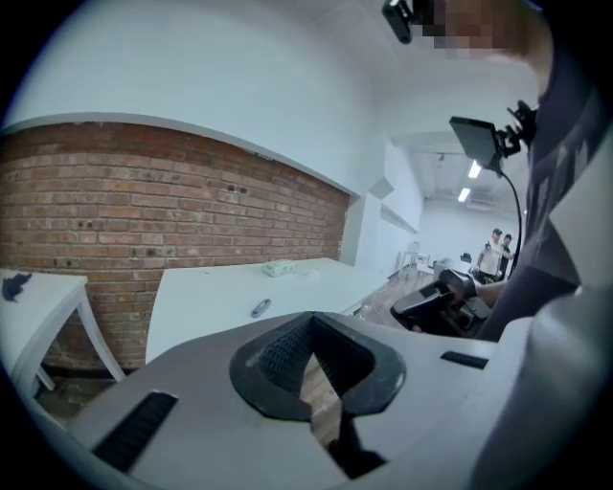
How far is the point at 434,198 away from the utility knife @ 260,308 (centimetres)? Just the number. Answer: 641.4
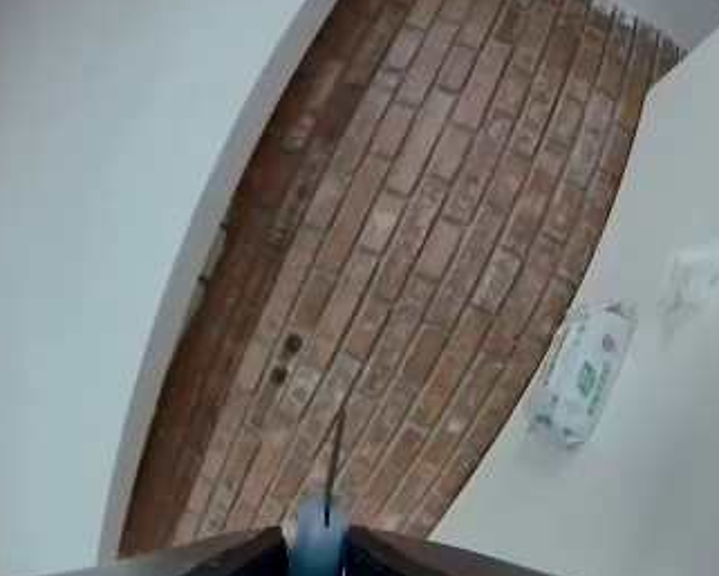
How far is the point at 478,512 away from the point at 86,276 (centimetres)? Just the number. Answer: 85.5
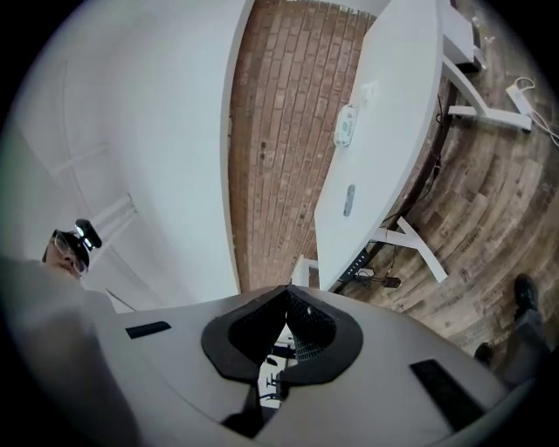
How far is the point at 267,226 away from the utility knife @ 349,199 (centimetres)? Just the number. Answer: 80.9
